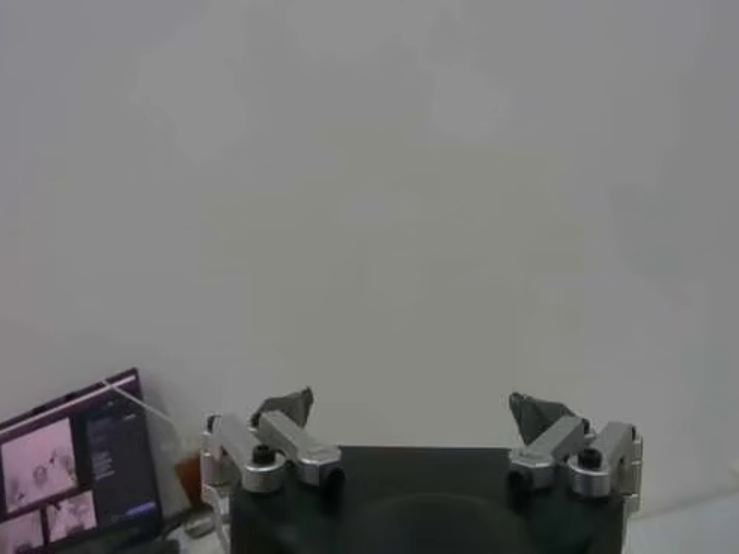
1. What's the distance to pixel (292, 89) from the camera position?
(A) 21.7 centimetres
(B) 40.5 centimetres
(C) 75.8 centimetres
(C)
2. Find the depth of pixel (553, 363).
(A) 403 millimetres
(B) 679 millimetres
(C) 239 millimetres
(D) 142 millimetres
(B)
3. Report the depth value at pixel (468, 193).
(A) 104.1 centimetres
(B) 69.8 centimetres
(B)
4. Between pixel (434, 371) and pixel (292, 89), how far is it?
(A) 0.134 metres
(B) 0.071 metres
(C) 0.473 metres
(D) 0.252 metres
(C)
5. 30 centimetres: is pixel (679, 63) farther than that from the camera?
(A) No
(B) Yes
(B)
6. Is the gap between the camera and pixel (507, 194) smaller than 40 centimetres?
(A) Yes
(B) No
(B)
